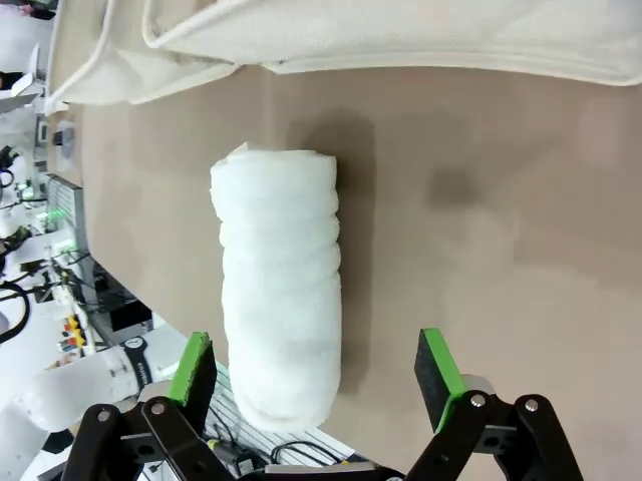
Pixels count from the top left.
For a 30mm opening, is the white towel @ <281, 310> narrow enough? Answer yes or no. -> no
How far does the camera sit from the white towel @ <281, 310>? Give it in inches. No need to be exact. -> 9in
